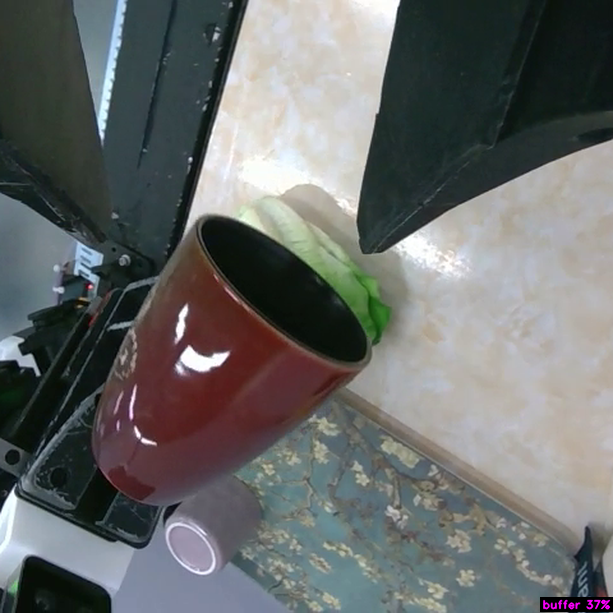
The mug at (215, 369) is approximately 6 cm in width.
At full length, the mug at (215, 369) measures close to 10 cm.
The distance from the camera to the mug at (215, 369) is 15 cm.
